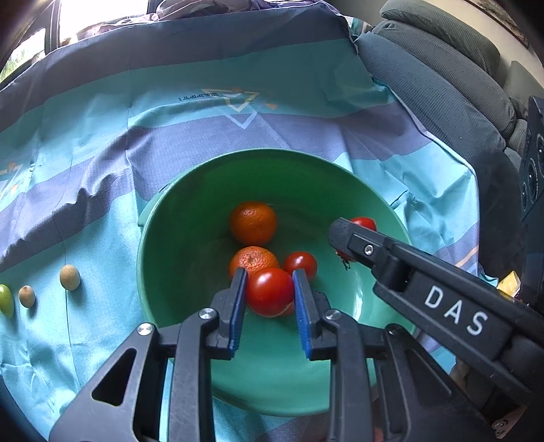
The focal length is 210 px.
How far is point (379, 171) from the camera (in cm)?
38.1
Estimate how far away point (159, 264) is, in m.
0.121
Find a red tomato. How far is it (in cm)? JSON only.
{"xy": [299, 260], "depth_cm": 17.7}
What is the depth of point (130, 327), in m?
0.133
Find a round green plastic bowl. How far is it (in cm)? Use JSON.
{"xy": [187, 247], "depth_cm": 16.5}
